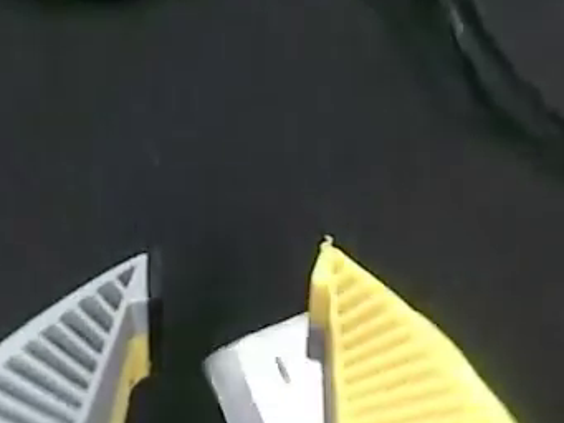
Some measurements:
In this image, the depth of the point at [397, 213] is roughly 0.243 meters.
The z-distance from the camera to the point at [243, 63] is 0.239 meters.
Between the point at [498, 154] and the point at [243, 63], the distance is 0.101 meters.
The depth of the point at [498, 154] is 0.278 meters.
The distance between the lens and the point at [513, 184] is 0.274 meters.
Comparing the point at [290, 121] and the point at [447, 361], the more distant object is the point at [290, 121].
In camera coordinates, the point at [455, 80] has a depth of 0.285 meters.
